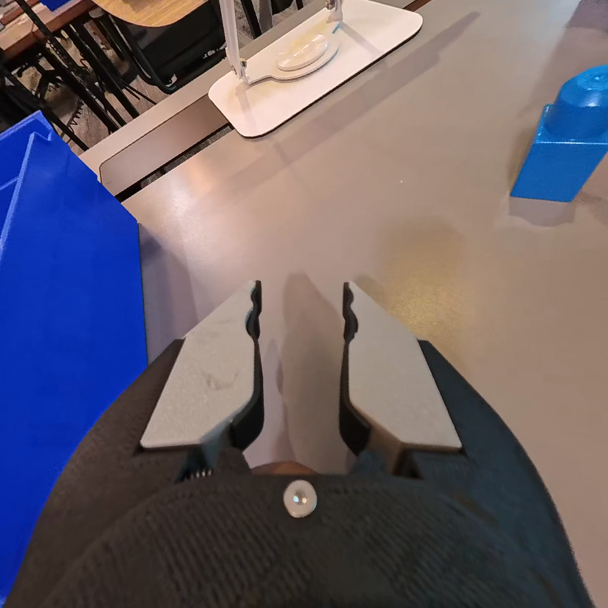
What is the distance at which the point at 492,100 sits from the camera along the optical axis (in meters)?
0.218

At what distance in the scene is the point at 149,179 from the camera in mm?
332

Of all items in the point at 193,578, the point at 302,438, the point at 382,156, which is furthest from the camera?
the point at 382,156

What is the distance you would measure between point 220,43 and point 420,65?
5.817ft

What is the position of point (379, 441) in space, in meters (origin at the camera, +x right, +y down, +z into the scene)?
(0.018, 0.033, 0.066)

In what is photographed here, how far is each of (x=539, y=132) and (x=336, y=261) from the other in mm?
127

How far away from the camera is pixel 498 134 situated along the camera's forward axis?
0.662 feet

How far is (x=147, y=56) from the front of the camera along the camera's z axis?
137.5 cm

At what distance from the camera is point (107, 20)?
1316 millimetres

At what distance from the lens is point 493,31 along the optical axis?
253 millimetres

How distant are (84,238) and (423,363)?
0.232 m

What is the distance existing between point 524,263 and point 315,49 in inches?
12.79

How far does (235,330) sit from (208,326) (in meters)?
0.011

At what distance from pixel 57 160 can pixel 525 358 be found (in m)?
0.325

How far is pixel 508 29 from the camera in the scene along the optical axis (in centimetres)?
24.8

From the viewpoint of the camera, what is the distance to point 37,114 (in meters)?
0.204

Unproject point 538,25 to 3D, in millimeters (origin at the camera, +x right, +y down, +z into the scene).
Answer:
(201, -239, 239)

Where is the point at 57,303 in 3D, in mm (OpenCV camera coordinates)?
(-138, 0, 152)

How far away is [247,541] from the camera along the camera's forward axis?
4.4 centimetres

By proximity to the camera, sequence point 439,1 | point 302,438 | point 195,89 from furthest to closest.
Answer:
point 195,89 → point 439,1 → point 302,438

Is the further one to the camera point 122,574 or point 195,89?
point 195,89

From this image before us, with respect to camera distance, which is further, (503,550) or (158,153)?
(158,153)

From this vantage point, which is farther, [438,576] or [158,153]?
[158,153]
